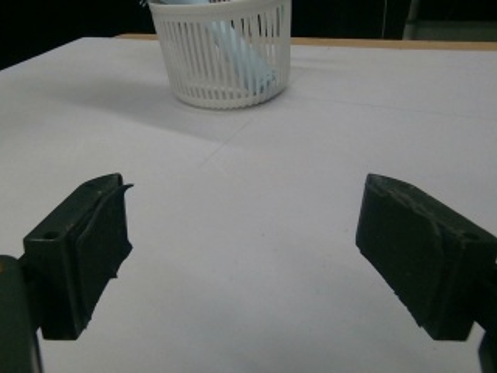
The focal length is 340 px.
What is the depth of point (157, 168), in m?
0.259
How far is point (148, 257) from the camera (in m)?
0.189
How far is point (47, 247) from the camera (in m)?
0.065
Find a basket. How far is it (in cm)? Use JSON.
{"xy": [224, 38], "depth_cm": 28.2}
